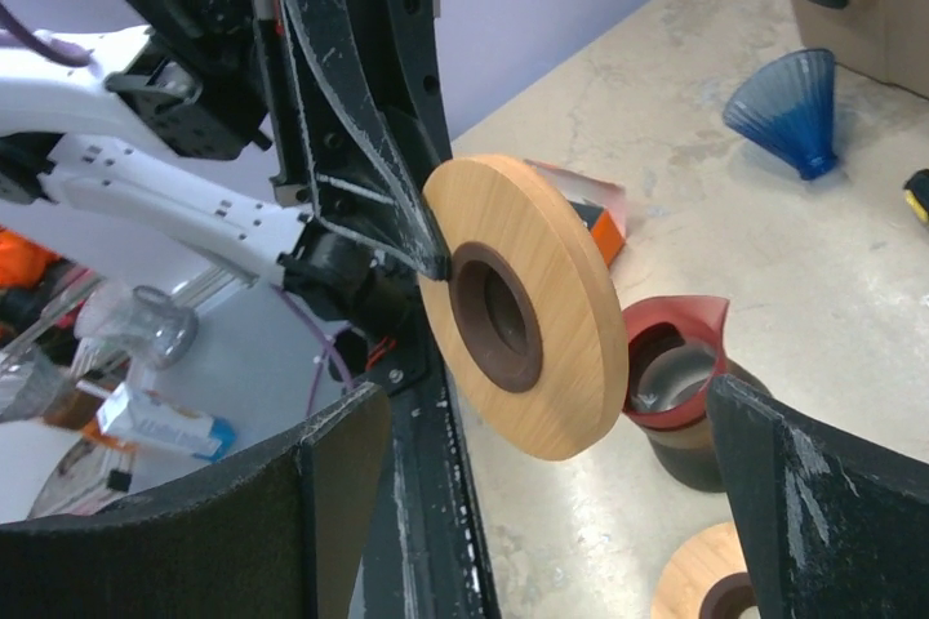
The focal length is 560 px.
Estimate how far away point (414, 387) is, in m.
0.570
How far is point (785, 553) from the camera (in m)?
0.086
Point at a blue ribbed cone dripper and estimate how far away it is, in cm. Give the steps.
Location: (777, 110)
Endpoints: (723, 117), (834, 113)
Apparent span = √((834 - 723)² + (117 - 113)²) = 111 px
Real span ≈ 8.4 cm
Depth = focal length · real span / apparent span = 560 · 8.4 / 111 = 42.4 cm
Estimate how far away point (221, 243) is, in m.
0.499
